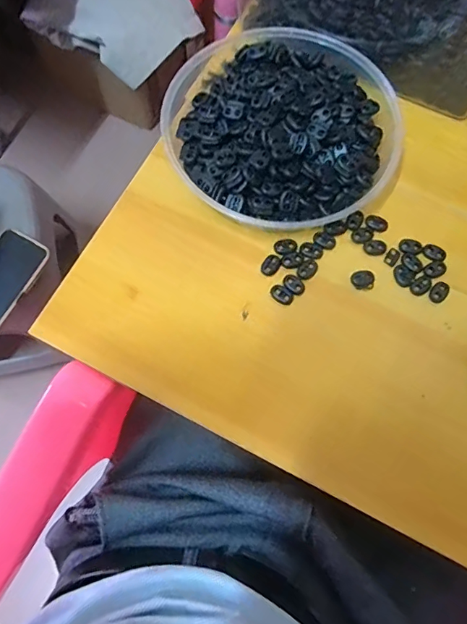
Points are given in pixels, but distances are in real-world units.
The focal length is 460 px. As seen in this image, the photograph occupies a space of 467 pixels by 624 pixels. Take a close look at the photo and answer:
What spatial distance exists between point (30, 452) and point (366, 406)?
292mm

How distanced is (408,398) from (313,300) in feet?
0.397

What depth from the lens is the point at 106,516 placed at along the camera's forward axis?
0.382 metres

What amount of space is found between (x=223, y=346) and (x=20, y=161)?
974 mm

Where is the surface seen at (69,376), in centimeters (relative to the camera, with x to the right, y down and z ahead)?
(-14.6, 5.7, 40.6)

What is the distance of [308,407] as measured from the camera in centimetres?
40.8

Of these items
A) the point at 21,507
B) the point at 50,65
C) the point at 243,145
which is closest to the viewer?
the point at 21,507

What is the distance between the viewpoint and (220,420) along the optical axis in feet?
1.359

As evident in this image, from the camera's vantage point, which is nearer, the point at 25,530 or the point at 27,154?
the point at 25,530

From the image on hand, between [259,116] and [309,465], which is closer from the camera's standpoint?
[309,465]

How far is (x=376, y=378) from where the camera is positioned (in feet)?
1.359

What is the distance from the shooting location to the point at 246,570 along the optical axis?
0.367 meters

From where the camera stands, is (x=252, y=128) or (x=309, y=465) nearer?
(x=309, y=465)

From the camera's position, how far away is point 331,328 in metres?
0.424

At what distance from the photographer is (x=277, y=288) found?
428mm

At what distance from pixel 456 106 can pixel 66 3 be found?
86.6 cm

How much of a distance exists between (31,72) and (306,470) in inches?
42.00

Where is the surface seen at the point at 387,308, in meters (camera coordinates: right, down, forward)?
(0.144, -0.004, 0.428)

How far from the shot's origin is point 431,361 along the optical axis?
41.5cm

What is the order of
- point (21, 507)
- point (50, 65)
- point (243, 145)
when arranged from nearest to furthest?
point (21, 507) → point (243, 145) → point (50, 65)

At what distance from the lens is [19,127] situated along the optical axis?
3.596 feet

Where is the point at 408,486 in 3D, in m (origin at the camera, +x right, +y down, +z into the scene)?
(0.150, 0.150, 0.393)

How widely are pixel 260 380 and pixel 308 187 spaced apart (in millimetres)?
183
